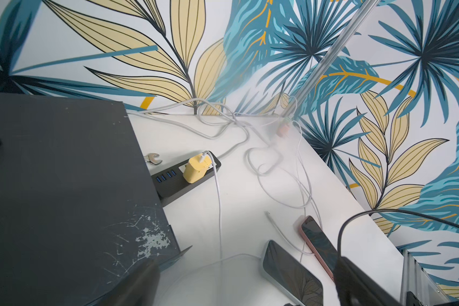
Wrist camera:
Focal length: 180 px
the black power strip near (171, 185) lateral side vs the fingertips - left
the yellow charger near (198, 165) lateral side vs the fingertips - left
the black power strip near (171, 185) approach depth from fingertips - 21 cm
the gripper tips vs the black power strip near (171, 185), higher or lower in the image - lower
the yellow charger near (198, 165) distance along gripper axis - 23 cm
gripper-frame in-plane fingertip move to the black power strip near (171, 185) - left 13 cm and down 10 cm
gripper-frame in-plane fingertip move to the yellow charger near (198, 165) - left 9 cm and down 7 cm
